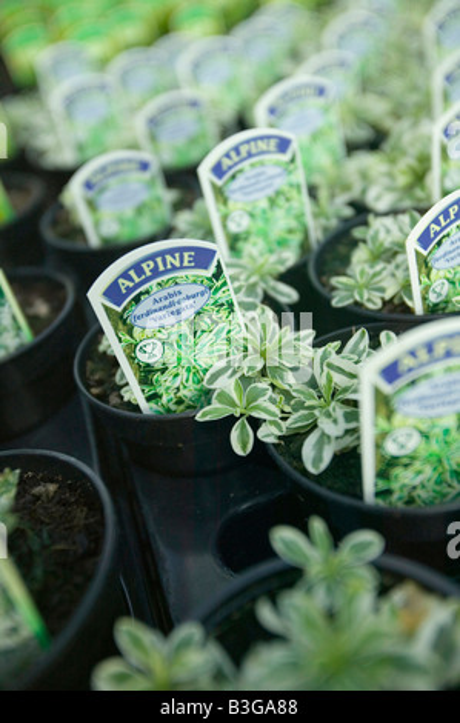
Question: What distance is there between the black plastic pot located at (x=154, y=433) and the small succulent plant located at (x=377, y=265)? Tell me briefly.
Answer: Looks like 5.7 in.

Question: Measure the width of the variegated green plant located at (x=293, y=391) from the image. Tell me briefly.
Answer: Just about 2.6 in.

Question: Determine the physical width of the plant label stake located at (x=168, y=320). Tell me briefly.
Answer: I'd put it at 2.4 in.

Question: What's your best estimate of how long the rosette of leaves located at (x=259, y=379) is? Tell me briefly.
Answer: I'd put the rosette of leaves located at (x=259, y=379) at 2.2 in.

